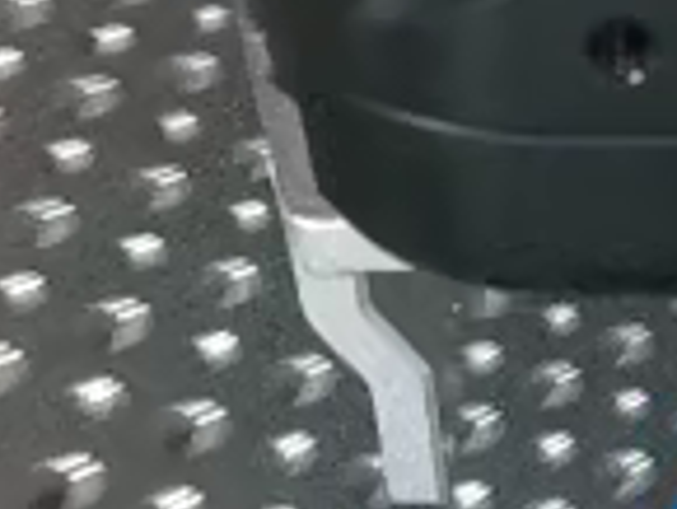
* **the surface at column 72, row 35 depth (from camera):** 25.3 cm
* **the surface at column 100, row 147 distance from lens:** 23.9 cm
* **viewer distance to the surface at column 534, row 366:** 23.9 cm
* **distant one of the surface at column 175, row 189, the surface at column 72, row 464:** the surface at column 175, row 189
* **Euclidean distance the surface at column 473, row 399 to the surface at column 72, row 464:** 6.5 cm
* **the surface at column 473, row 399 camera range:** 23.0 cm
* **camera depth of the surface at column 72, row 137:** 23.8 cm
